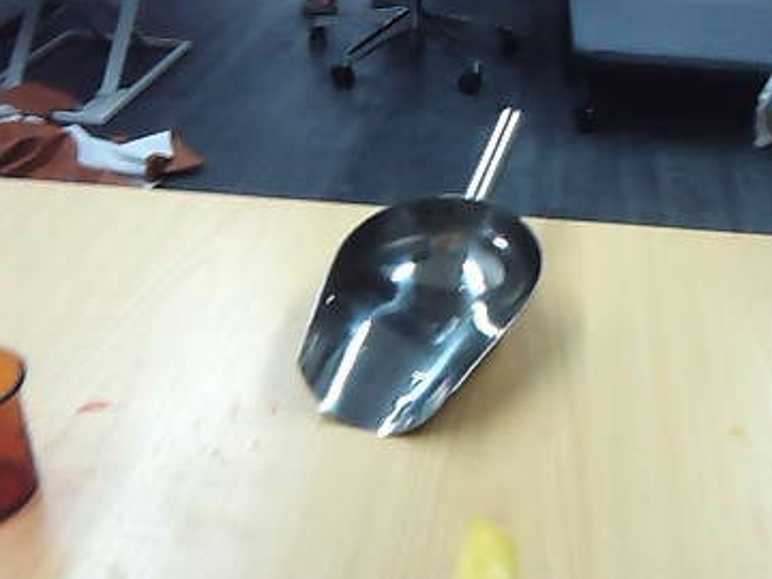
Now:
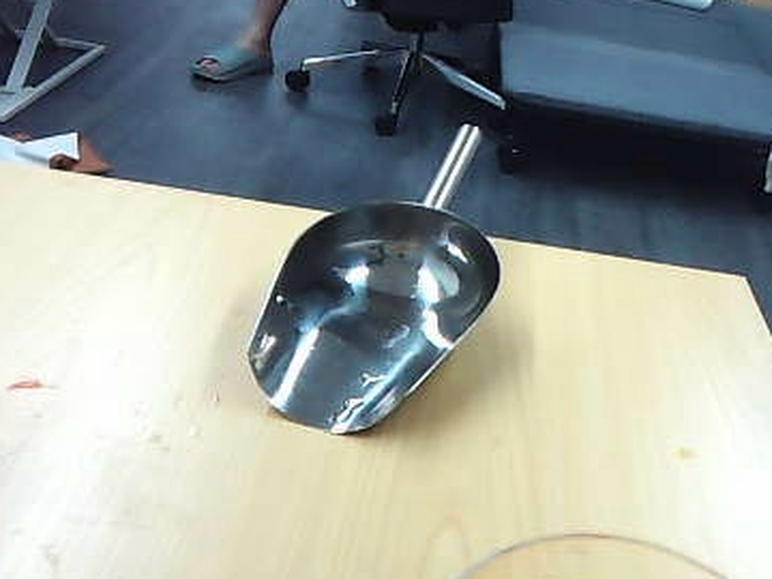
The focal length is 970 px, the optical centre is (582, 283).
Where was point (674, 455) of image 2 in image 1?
[725, 435]
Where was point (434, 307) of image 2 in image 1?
[481, 298]
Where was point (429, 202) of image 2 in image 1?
[471, 192]
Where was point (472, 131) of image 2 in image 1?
[513, 115]
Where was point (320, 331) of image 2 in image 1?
[368, 332]
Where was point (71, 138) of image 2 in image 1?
[165, 136]
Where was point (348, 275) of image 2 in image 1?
[394, 273]
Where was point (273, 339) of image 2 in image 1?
[323, 344]
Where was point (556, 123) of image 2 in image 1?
[632, 77]
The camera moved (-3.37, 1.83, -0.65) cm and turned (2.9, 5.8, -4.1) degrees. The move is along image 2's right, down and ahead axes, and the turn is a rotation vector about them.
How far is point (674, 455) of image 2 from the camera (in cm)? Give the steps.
Same point in image 1: (725, 435)
Lens distortion: small
Corrected for the turn = (725, 435) rotated by (-2.9, -5.8, 4.1) degrees = (614, 490)
Parallax in x = 614 - 674 = -60 px
Pixels from centre = 614 - 582 = 32 px
Depth = (focal length * move right - pixels from centre * move ahead) / parallax = (970 * (-3.37) - 32 * (-0.65)) / (-60) = (-3268.9 - (-20.8)) / (-60) = -3248.1 / (-60) = 54.1 cm
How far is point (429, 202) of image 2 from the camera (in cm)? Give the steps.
Same point in image 1: (471, 192)
Lens distortion: small
Corrected for the turn = (471, 192) rotated by (-2.9, -5.8, 4.1) degrees = (376, 229)
Parallax in x = 376 - 429 = -53 px
Pixels from centre = 376 - 582 = -206 px
Depth = (focal length * move right - pixels from centre * move ahead) / parallax = (970 * (-3.37) - (-206) * (-0.65)) / (-53) = (-3268.9 - 133.9) / (-53) = -3402.8 / (-53) = 64.2 cm
